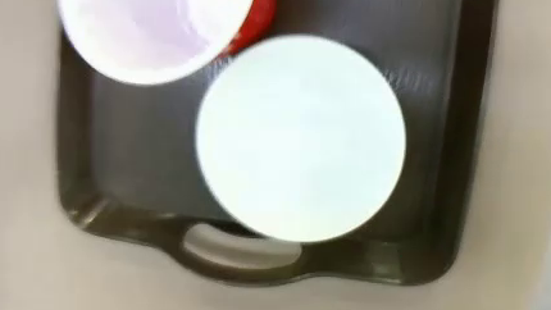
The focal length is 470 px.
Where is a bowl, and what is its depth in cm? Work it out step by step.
Position in the image: (301, 137)
Edge pixels: (223, 68), (378, 210)
Apparent size = √((378 − 223)² + (210 − 68)²) = 210 px
Real size ≈ 11.5 cm
Distance from the camera = focal length × real size / apparent size = 470 × 11.5 / 210 = 25.7 cm
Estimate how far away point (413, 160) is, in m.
0.30
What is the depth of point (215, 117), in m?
0.25
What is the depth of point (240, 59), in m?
0.24
